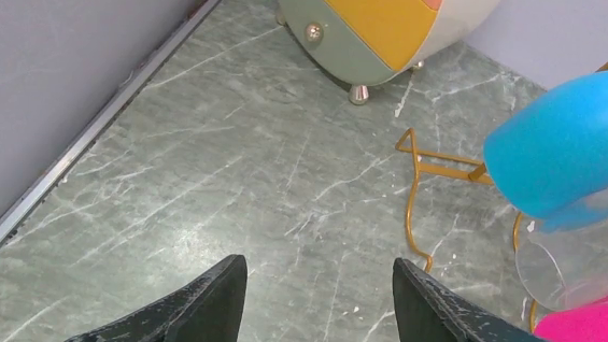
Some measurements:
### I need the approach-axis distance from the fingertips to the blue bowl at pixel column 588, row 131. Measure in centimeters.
12.0 centimeters forward.

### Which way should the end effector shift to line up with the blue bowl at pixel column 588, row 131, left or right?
The blue bowl at pixel column 588, row 131? right.

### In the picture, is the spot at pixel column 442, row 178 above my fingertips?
Yes.

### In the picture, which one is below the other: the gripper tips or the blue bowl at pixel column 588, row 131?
In the picture, the gripper tips are below the blue bowl at pixel column 588, row 131.

